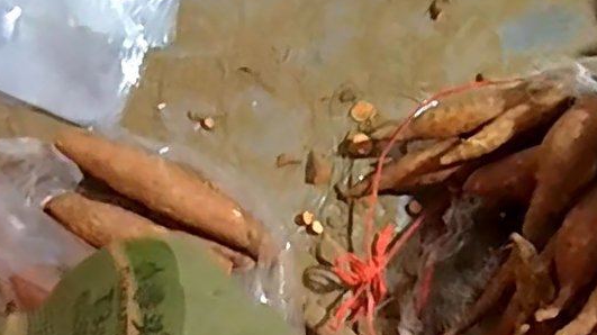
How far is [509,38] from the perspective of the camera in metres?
0.617

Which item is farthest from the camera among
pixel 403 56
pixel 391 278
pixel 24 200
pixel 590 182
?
pixel 403 56

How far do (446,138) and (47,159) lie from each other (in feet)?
0.993

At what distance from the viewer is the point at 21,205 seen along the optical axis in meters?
0.497

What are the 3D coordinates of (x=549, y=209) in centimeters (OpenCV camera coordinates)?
(16.5, 2.8, 45.6)

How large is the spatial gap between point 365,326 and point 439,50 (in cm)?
25.2

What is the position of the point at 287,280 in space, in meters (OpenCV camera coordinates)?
(-0.008, 0.079, 0.486)

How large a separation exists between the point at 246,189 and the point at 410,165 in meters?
0.130

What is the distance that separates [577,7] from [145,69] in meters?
0.391

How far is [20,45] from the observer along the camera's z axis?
579mm

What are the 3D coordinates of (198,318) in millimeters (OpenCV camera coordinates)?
(-37, 55, 257)

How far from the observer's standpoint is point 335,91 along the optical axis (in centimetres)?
59.7

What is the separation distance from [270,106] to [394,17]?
5.54 inches

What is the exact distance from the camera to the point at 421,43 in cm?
61.5

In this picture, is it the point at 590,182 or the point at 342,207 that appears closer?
the point at 590,182

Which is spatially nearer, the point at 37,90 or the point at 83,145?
the point at 83,145

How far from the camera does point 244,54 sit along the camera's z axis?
603mm

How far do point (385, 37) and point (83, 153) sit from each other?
0.280 m

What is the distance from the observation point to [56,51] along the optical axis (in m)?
0.579

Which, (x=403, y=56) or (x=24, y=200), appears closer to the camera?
(x=24, y=200)

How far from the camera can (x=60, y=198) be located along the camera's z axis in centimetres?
51.7

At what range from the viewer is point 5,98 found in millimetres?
574

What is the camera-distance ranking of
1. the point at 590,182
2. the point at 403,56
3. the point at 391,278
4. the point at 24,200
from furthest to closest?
1. the point at 403,56
2. the point at 391,278
3. the point at 24,200
4. the point at 590,182
